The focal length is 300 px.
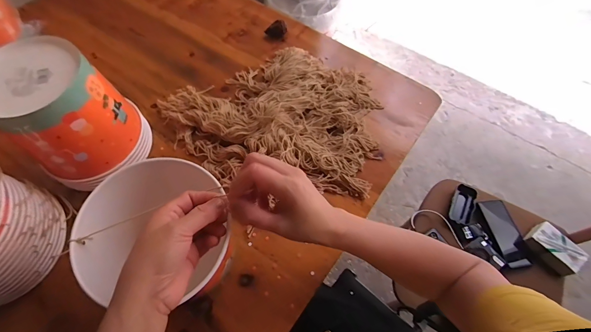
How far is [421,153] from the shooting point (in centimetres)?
130.8

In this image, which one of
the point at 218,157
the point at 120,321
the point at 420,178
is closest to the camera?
the point at 120,321

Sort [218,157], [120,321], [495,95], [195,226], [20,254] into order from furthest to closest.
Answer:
[495,95]
[218,157]
[20,254]
[195,226]
[120,321]

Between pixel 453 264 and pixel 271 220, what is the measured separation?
0.23 meters

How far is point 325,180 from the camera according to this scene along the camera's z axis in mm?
478

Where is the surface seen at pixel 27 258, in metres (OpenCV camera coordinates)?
(-0.340, 0.118, 0.372)

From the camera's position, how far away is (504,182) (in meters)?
1.25

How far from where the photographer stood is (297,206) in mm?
292

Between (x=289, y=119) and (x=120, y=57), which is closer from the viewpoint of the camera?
(x=289, y=119)

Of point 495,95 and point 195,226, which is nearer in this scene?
point 195,226

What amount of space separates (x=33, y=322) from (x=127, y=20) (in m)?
0.58

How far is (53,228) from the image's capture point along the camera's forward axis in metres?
0.41

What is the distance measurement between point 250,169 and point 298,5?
1041 millimetres

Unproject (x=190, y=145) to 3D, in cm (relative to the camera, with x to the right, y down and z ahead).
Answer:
(-17.6, -3.4, 50.3)

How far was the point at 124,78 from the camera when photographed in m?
0.57

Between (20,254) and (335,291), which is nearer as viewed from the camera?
(20,254)

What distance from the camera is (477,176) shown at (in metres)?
1.27

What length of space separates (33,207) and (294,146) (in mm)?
363

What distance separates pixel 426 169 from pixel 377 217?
32.2 cm

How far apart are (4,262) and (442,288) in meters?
0.53

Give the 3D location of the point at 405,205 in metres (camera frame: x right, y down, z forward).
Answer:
(0.439, 0.161, 1.212)

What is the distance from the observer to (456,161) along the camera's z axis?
1.29 m

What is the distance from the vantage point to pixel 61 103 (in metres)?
0.36
